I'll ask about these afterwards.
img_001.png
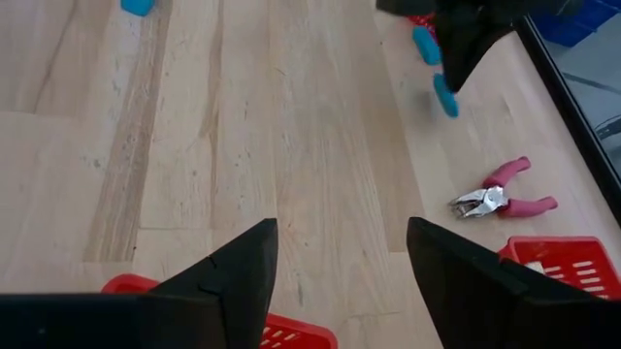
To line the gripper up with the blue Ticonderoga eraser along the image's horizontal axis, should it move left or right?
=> right
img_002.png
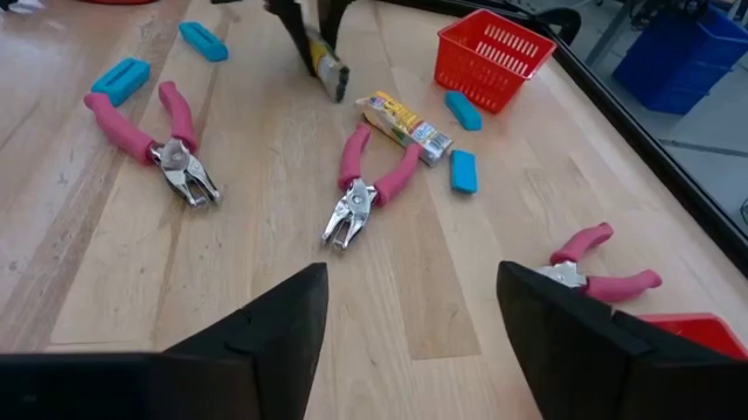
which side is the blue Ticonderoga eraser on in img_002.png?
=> left
